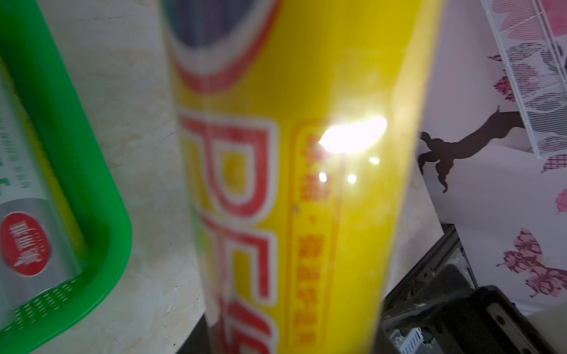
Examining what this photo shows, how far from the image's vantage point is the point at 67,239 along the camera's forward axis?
8.72 inches

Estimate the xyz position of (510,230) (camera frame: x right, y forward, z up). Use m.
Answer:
(0.655, 0.653, -0.143)

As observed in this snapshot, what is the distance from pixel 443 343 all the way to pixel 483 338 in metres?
0.03

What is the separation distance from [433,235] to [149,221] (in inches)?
29.38

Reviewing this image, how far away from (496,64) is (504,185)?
315 millimetres

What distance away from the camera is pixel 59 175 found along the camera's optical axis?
261 millimetres

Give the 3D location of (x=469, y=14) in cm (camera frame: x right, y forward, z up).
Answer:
(51.8, 58.9, 42.3)

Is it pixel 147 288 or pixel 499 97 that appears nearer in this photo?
pixel 147 288

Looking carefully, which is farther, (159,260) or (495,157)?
(495,157)

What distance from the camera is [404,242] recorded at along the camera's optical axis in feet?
2.00

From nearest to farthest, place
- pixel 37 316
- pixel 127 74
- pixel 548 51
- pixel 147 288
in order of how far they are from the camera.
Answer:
1. pixel 37 316
2. pixel 147 288
3. pixel 127 74
4. pixel 548 51

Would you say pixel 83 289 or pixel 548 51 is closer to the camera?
pixel 83 289

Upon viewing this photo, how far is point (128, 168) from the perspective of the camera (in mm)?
316

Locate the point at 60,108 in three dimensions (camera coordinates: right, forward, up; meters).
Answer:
(-0.235, 0.233, 0.069)

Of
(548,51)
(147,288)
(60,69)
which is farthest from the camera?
(548,51)

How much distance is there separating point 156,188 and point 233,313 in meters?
0.32

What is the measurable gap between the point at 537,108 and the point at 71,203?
93.8 cm

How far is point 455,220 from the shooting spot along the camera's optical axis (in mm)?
758

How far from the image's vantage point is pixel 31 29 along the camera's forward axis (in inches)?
8.55

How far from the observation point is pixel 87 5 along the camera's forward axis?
1.057ft

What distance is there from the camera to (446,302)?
19.2 centimetres

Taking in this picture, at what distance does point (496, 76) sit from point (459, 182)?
11.91 inches

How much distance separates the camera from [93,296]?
0.21 metres
